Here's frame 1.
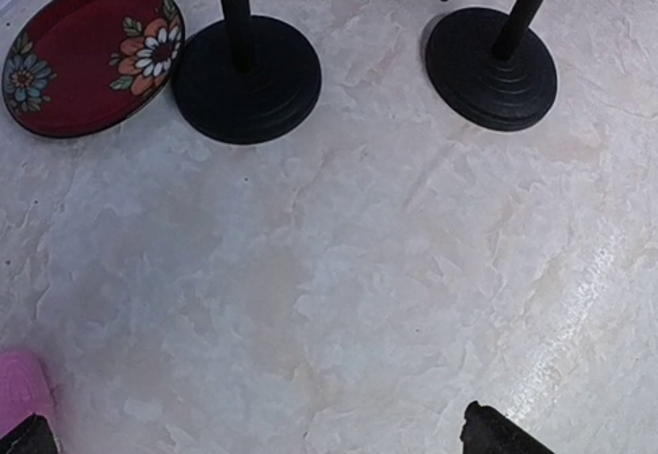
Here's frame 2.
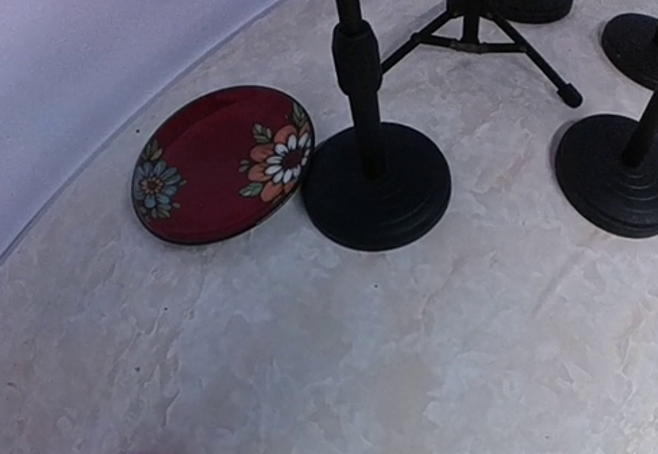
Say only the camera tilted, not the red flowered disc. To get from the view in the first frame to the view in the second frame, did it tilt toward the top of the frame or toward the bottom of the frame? Toward the top of the frame
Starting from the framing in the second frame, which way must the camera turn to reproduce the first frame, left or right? Right
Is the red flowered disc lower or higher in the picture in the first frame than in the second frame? Higher
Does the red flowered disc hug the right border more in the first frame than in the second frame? No
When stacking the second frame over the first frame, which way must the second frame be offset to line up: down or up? Up
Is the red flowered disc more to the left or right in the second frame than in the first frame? Right
